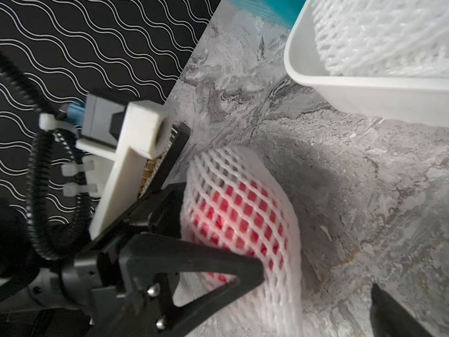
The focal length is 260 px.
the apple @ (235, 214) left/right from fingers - left 0.7 in
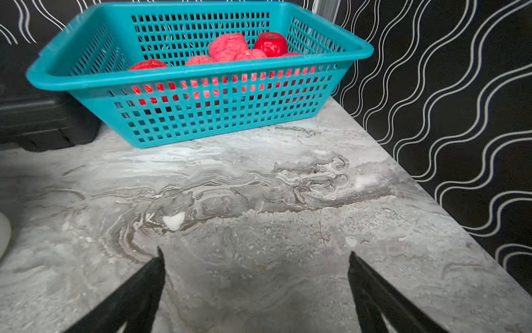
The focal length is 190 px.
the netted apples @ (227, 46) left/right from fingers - left 2.2 in
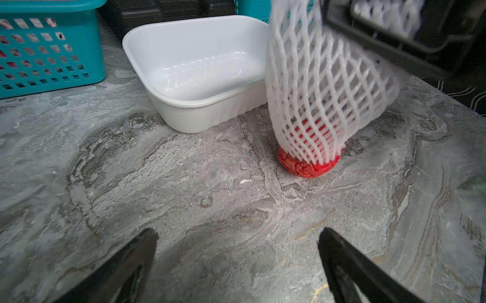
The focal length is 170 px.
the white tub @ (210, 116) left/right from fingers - left 1.3 in
